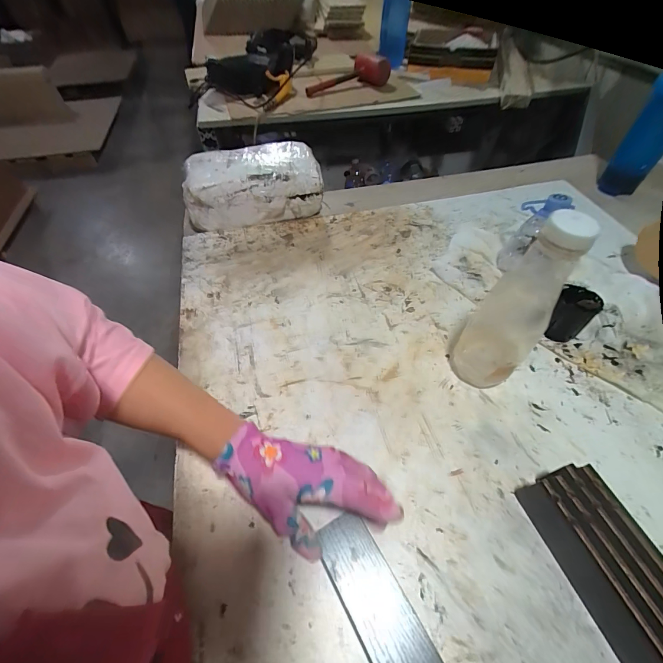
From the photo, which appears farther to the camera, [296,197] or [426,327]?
[296,197]

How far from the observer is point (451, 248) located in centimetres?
61.4

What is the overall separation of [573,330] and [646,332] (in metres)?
0.11

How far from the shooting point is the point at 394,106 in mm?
1187

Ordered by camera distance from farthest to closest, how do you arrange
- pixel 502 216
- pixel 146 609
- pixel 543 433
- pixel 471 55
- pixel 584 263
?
pixel 471 55 → pixel 502 216 → pixel 584 263 → pixel 543 433 → pixel 146 609

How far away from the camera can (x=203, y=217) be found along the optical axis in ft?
2.08

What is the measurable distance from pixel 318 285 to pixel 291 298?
0.05 meters

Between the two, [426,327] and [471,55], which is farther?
[471,55]

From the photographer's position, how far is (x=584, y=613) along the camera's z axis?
30.5 cm

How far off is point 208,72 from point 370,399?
1505mm

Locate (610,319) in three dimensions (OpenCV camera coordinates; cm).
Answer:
(41.7, -1.7, 49.6)

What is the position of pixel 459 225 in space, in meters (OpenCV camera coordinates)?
(0.255, -0.212, 0.662)

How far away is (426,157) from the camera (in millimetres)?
1649

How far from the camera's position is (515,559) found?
1.059 feet

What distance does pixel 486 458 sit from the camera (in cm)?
38.5

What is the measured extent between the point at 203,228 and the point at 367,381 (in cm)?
44.9

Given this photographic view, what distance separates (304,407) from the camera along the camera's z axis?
42.1 cm

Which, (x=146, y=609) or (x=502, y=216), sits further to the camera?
(x=502, y=216)

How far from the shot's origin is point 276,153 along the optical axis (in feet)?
2.08

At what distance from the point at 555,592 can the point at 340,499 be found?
0.729 ft

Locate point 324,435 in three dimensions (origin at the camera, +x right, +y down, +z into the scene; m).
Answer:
(-0.008, 0.124, 0.397)

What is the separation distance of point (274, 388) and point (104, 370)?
19.4 cm

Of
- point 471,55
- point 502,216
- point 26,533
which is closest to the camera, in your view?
point 26,533
